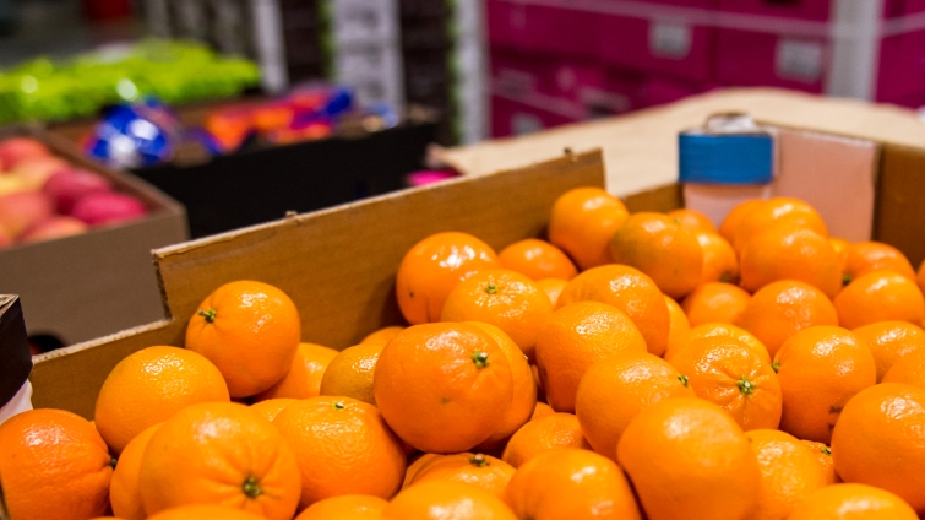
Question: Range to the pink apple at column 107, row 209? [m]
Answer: 1.419 metres.

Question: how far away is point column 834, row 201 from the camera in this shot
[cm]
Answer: 120.0 centimetres.

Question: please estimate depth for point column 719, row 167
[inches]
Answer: 47.5 inches.

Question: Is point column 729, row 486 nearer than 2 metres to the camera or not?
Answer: Yes.

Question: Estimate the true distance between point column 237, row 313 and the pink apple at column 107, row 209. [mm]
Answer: 512 millimetres.

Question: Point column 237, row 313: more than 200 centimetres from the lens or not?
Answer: No.

